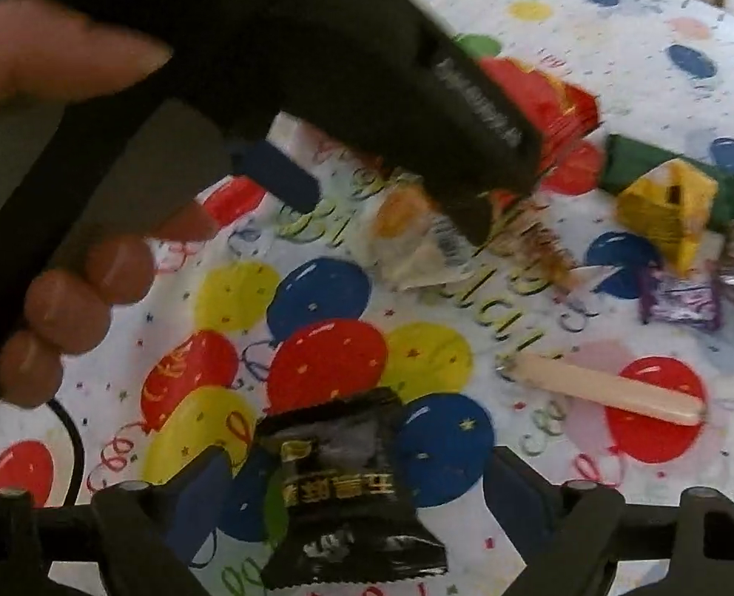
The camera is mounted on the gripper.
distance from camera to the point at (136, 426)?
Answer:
~21.1 centimetres.
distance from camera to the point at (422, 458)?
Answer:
~19.3 centimetres.
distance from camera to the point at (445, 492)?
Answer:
~18.4 centimetres.
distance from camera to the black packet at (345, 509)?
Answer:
~15.3 centimetres.
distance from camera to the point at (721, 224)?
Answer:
~24.0 centimetres.
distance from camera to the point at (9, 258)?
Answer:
~8.8 centimetres.
